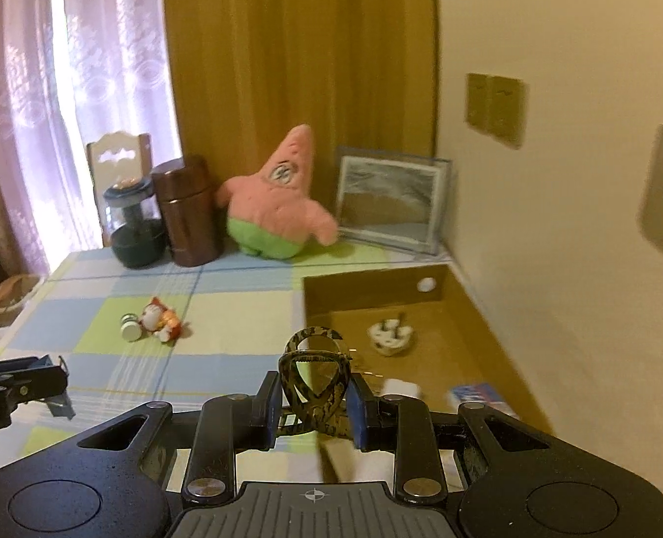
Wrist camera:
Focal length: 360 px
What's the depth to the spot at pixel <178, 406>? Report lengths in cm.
Around 39.3 cm.
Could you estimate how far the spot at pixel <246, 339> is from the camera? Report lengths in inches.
Close to 19.5 in.
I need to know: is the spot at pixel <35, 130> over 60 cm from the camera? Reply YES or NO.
YES
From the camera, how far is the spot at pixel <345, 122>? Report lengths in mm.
Approximately 663 mm.
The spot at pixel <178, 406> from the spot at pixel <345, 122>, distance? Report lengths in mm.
Around 559 mm, point to point.
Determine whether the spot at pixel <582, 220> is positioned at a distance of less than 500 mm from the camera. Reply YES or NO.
YES
